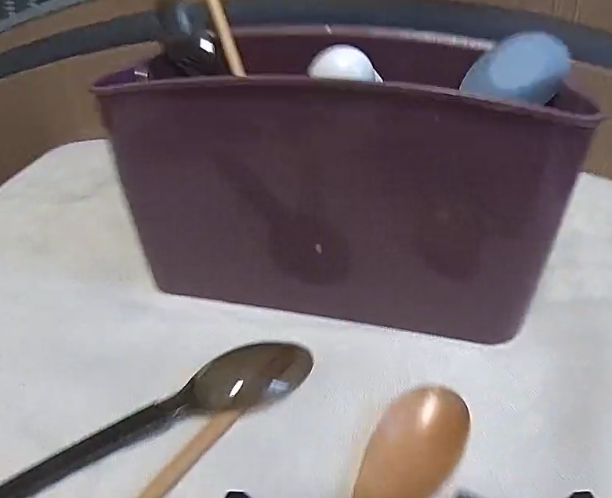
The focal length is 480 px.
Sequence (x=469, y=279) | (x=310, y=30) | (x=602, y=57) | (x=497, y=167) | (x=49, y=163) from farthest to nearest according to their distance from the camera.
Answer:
(x=49, y=163) → (x=602, y=57) → (x=310, y=30) → (x=469, y=279) → (x=497, y=167)

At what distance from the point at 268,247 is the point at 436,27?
0.221 meters

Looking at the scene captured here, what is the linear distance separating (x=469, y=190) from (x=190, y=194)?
0.339 ft

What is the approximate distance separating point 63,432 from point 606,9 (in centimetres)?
37.9

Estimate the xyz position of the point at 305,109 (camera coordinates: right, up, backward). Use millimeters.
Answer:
(-2, 44, -150)

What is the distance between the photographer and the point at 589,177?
296 mm

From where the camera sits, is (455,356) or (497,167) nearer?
(497,167)

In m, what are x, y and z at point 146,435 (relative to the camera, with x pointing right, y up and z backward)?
(-0.062, -0.064, -0.163)

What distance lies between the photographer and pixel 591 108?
0.137 m

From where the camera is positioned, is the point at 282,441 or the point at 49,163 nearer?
the point at 282,441

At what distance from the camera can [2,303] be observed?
24.2cm

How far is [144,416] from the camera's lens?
6.55 inches

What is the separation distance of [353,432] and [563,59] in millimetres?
171

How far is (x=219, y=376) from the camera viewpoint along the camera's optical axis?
0.588 feet

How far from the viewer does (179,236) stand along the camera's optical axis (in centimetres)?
20.4

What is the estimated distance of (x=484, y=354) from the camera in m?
0.181

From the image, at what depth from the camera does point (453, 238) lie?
0.162m
